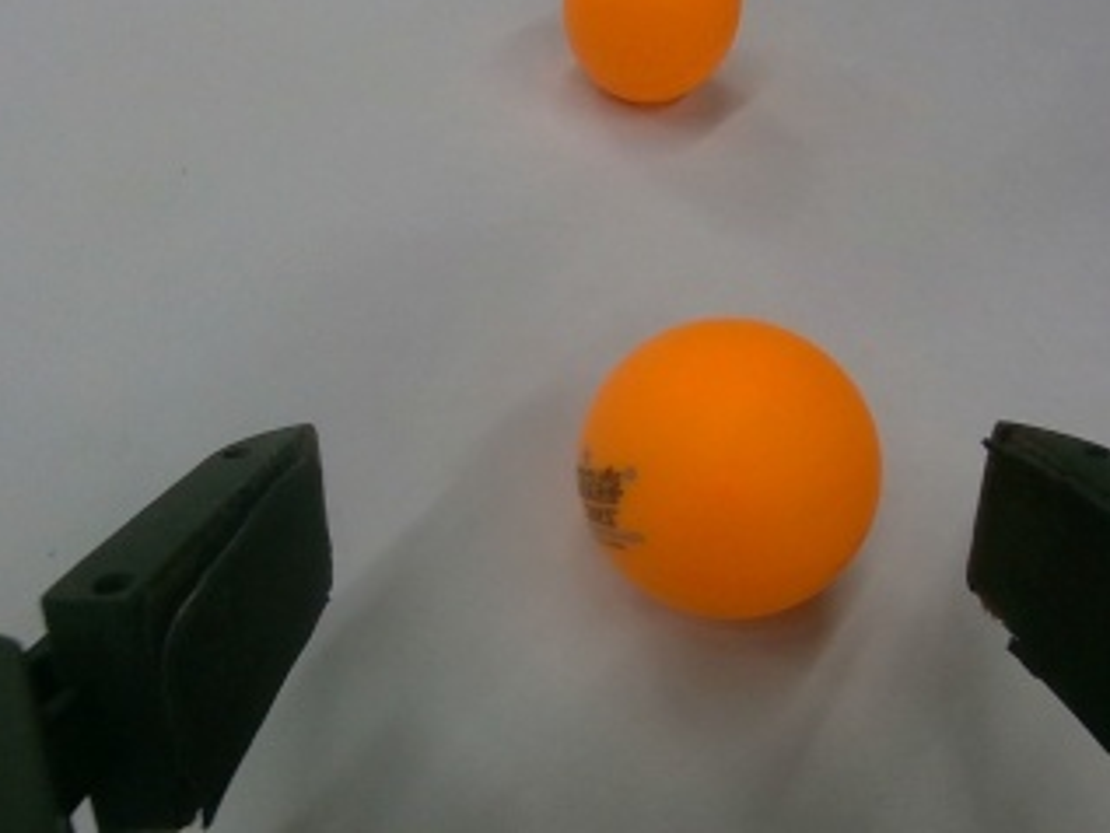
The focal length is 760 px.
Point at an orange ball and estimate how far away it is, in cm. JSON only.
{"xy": [726, 470], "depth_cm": 8.7}
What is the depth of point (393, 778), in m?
0.10
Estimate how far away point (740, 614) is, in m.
0.10
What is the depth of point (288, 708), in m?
0.10
